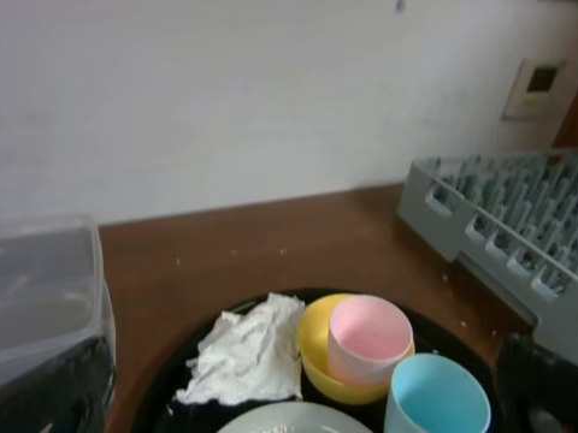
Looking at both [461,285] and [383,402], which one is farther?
[461,285]

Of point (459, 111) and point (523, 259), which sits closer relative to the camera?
point (523, 259)

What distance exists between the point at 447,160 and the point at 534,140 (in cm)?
39.8

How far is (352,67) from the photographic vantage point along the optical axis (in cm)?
63.8

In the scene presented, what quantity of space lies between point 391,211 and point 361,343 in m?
0.396

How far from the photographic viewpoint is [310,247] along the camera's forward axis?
0.604 m

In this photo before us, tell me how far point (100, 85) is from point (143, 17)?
0.103 meters

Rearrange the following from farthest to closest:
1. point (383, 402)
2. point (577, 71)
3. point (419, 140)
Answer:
point (577, 71) > point (419, 140) > point (383, 402)

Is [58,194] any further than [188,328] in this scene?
Yes

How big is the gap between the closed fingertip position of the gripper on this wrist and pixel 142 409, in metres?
0.321

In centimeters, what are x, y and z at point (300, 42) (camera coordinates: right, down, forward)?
(1.8, -26.0, 58.4)

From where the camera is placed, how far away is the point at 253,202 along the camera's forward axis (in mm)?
701

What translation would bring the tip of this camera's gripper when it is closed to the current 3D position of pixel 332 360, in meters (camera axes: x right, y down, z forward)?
(0.037, 0.098, 0.261)

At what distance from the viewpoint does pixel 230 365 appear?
1.221 ft

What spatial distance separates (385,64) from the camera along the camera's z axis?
25.94 inches

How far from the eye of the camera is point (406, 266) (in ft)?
1.913

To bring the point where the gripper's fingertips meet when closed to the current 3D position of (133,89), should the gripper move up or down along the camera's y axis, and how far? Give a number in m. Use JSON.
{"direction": "up", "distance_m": 0.203}

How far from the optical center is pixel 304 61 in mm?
601

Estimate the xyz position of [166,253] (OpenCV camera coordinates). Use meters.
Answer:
(-0.173, 0.052, 0.564)

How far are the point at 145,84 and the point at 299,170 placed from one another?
288mm

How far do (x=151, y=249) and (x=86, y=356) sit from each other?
50.5 centimetres

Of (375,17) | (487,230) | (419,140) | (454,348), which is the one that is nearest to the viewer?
(454,348)

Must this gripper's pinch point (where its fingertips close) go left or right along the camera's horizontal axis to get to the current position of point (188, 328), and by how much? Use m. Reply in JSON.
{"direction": "left", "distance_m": 0.118}

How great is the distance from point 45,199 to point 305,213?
0.391m

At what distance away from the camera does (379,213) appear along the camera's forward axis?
0.709m

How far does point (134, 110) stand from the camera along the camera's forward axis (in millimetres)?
542

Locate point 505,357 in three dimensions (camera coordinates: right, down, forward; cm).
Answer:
(5.0, 3.3, 8.8)
